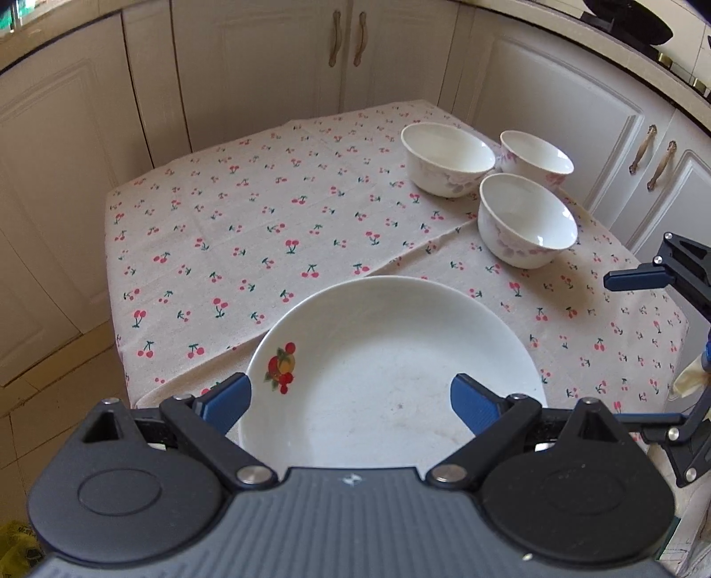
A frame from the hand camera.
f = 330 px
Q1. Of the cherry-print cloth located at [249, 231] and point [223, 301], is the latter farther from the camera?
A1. nope

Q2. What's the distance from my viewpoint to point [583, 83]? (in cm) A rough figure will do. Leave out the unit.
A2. 51

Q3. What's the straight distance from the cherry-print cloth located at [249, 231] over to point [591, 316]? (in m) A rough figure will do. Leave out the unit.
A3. 0.35

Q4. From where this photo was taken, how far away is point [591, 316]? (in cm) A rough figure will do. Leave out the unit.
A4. 27

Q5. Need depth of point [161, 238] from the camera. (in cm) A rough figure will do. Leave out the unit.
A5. 29

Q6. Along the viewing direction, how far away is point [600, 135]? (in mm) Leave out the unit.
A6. 548

